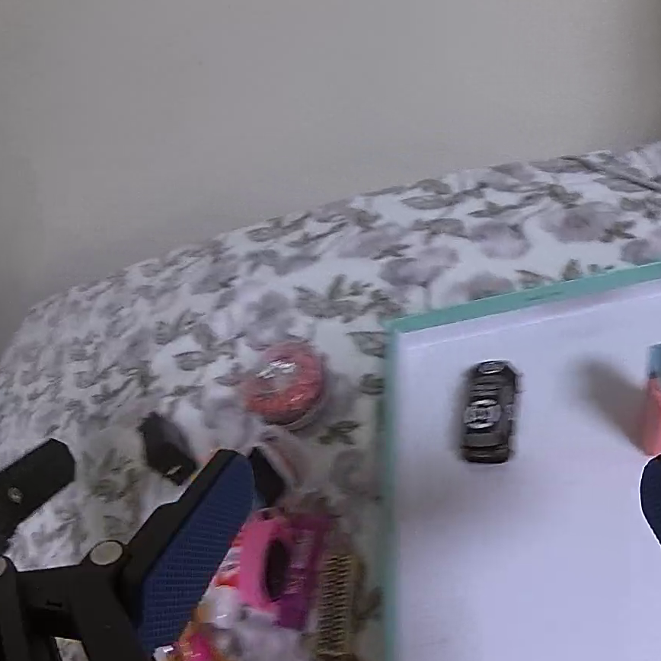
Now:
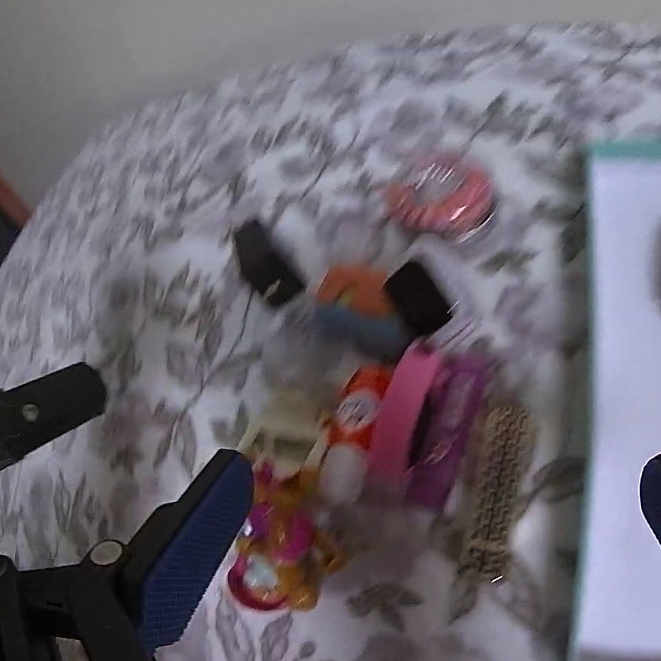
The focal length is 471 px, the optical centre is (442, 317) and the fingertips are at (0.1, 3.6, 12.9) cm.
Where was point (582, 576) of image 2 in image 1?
out of view
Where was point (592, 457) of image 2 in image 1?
[393, 587]
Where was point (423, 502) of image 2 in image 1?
[289, 625]
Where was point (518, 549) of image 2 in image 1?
[361, 653]
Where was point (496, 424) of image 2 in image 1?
[329, 565]
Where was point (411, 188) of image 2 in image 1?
[264, 380]
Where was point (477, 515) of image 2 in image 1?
[320, 631]
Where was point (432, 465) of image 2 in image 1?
[291, 597]
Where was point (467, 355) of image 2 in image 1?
[311, 512]
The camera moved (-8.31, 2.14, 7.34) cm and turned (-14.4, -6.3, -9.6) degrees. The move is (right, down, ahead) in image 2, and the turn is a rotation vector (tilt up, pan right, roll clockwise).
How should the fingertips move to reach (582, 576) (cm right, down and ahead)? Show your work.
Match in image 1: out of view, so can't triangulate
Estimated depth: about 15.4 cm
Right of the camera: about 5.3 cm
Down from the camera: about 9.9 cm
Offset = (right, down, depth) - fingertips = (5.3, 9.9, 15.4) - (0.1, 3.6, 12.9) = (5.2, 6.3, 2.5) cm
Between the fingers? no
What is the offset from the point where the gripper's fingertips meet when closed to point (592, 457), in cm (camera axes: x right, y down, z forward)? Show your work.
Match in image 1: (393, 587)
Lens distortion: too large to triangulate
Estimated depth: about 17.8 cm
Right of the camera: about 6.0 cm
Down from the camera: about 5.7 cm
Offset = (right, down, depth) - fingertips = (6.0, 5.7, 17.8) - (0.1, 3.6, 12.9) = (5.9, 2.1, 4.9) cm
Between the fingers? no
